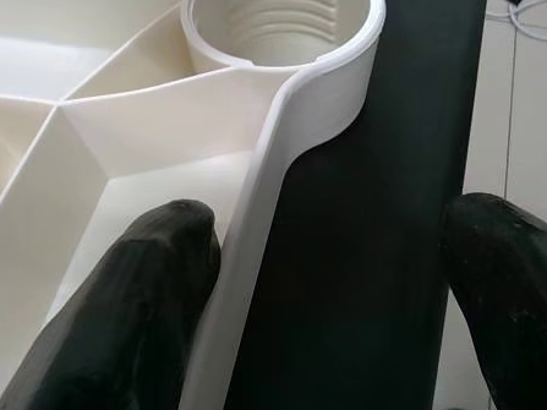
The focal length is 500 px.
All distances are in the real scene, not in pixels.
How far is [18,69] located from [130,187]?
0.242 ft

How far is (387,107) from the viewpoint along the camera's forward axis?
6.52 inches

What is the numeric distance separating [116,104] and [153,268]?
7.5 cm

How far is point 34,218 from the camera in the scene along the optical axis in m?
0.124

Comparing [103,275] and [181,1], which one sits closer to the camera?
[103,275]

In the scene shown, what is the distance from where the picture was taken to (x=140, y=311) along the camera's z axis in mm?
64

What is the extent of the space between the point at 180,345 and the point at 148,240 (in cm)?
1.7

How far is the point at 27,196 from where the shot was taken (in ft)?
0.399

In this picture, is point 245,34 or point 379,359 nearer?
point 379,359

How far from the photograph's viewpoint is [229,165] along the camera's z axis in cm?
14.6

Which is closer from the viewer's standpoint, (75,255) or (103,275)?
(103,275)

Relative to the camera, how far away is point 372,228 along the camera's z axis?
13.9cm

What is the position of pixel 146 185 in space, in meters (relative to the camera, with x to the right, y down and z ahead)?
(-0.038, -0.006, 0.149)

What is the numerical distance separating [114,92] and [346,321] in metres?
0.093

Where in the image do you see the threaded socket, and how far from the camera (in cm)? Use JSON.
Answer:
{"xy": [279, 1], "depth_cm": 16.2}

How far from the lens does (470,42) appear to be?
182mm

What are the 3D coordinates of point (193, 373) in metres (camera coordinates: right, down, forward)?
(-0.013, 0.028, 0.086)

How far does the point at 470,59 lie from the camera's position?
177mm
